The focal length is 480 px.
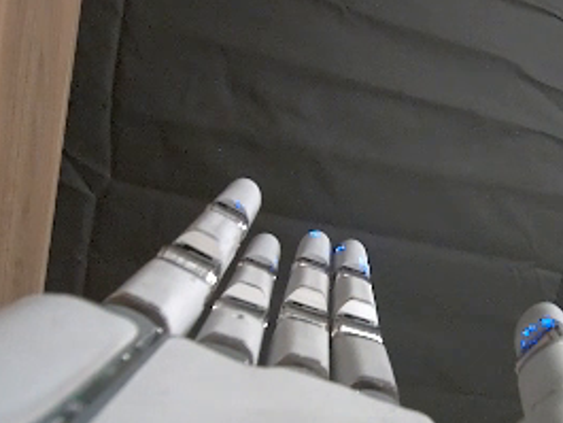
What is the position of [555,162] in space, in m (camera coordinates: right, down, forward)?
(0.451, -0.076, 0.719)

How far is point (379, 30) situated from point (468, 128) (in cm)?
19.1

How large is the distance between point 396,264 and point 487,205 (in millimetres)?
175

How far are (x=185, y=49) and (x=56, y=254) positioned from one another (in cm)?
31.8

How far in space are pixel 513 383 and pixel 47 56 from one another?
2.675 feet

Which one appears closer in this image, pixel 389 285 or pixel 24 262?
pixel 24 262

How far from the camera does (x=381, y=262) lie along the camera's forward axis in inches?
29.01

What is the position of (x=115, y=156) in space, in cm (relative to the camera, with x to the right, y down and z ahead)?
(-21.7, -6.6, 72.0)

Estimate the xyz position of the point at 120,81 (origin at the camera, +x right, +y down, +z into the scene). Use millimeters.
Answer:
(-205, -157, 709)

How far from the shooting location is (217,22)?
27.54 inches

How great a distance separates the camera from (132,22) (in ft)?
2.300

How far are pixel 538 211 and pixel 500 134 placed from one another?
5.43 inches

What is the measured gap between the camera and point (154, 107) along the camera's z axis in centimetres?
71.2

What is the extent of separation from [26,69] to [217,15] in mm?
239

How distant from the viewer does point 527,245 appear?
2.410ft

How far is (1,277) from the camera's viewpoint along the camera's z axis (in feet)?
2.009

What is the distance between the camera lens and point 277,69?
2.314 feet

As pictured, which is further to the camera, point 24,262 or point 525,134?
point 525,134

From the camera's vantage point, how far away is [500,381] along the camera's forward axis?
76.2 cm

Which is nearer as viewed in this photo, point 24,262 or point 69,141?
point 24,262

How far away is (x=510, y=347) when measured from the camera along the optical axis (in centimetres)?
75.6
